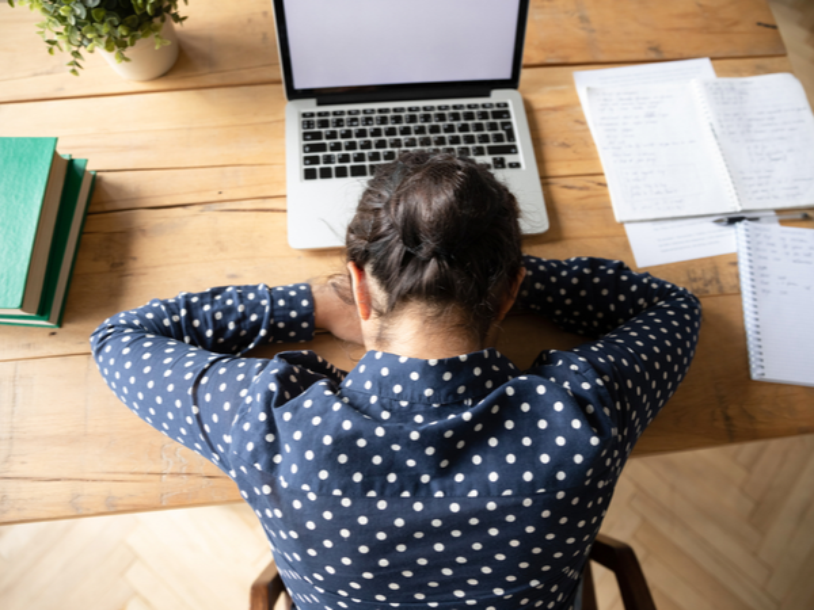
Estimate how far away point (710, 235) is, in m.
0.908
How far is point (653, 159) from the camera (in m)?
0.958
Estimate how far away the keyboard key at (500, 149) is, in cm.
93.6
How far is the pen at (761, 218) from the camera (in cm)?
91.8
